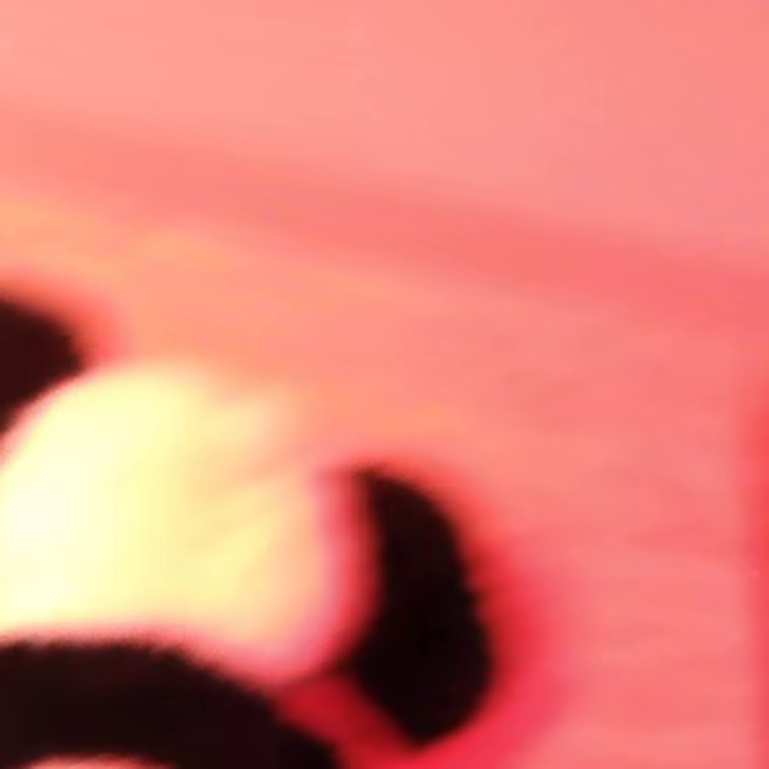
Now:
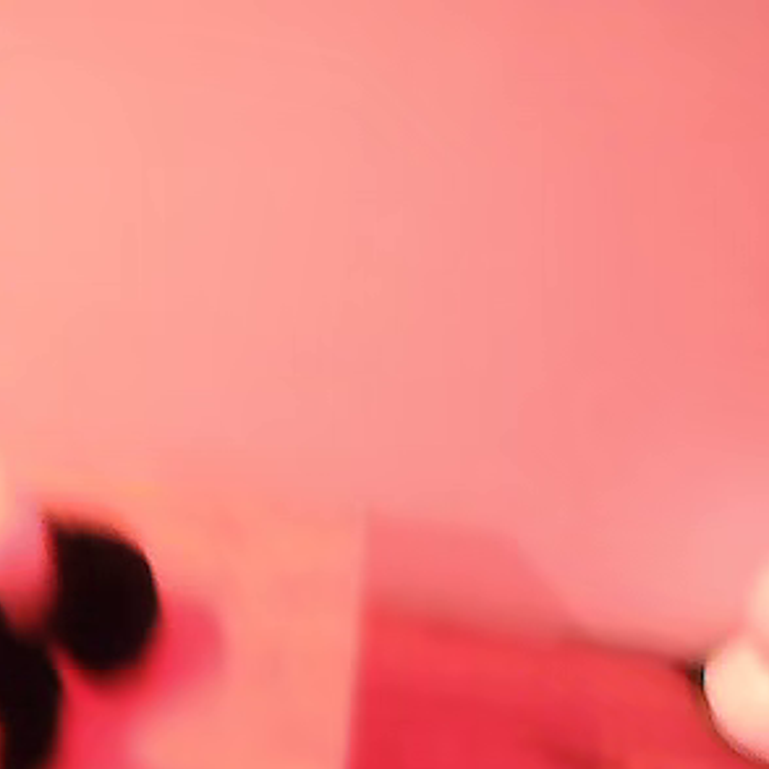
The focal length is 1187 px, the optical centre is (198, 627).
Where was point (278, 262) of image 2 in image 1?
out of view
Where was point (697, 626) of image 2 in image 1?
out of view
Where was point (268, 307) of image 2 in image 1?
out of view
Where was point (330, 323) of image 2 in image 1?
out of view
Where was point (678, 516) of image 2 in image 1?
out of view
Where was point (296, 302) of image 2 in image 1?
out of view
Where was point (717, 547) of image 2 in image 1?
out of view
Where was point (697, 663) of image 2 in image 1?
out of view
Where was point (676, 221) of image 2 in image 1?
out of view
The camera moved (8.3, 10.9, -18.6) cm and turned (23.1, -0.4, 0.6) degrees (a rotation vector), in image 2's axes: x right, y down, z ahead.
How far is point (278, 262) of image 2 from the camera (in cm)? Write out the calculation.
In image 1: out of view, so can't triangulate
Depth ≈ 61.8 cm
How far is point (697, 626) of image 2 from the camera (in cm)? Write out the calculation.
In image 1: out of view, so can't triangulate
Depth ≈ 70.8 cm
